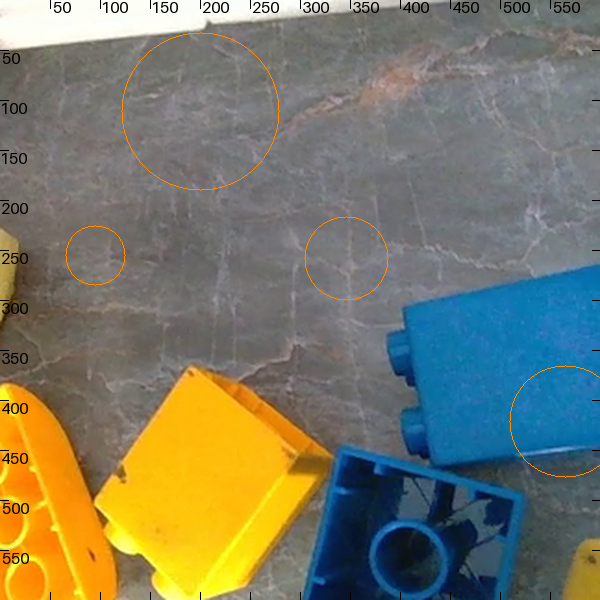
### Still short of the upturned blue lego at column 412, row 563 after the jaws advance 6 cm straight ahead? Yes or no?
No

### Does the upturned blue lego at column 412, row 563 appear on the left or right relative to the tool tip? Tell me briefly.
For the upturned blue lego at column 412, row 563, it's right.

